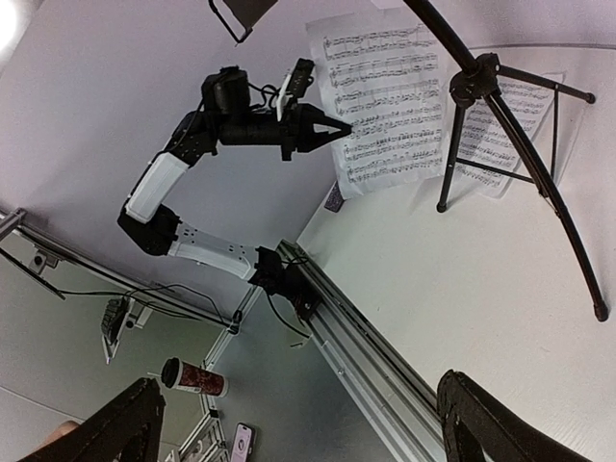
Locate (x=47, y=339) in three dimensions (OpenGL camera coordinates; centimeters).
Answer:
(-108.4, -45.9, -107.5)

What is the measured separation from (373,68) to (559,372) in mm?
489

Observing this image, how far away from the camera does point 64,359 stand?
44.57 inches

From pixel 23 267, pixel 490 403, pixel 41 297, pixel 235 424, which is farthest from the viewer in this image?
pixel 41 297

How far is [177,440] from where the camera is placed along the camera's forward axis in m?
1.51

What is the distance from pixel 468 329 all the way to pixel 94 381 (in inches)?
60.44

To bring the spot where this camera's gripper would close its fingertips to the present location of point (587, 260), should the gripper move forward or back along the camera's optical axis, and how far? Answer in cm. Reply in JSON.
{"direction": "forward", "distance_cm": 18.1}

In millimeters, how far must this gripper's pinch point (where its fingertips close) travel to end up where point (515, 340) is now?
417

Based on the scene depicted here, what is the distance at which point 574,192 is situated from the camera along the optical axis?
37.7cm

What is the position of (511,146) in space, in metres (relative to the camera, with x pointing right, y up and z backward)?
(0.383, 0.155, -0.507)

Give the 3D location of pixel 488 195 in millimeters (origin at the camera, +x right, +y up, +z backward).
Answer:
(325, 62, -511)

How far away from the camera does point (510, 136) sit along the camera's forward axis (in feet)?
0.95

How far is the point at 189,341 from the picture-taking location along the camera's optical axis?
122.3 cm

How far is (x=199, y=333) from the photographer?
121.0cm

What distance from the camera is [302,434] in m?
0.58

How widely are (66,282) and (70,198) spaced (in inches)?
11.94

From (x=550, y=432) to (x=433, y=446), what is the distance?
0.549 feet

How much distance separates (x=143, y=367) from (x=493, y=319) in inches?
54.25

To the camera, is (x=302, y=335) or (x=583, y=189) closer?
(x=583, y=189)

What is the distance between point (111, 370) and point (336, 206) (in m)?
1.22

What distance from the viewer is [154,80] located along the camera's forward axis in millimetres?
694

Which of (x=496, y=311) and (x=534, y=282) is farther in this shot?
(x=496, y=311)

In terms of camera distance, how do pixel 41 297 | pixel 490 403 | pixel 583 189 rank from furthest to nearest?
1. pixel 41 297
2. pixel 583 189
3. pixel 490 403

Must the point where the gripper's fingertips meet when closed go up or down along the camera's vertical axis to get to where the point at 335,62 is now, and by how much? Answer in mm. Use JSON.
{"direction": "up", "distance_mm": 298}

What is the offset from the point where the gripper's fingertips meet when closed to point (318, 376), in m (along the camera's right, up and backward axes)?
(0.035, -0.244, -0.539)

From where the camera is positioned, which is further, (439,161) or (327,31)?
(439,161)

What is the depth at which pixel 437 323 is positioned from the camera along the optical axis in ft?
1.61
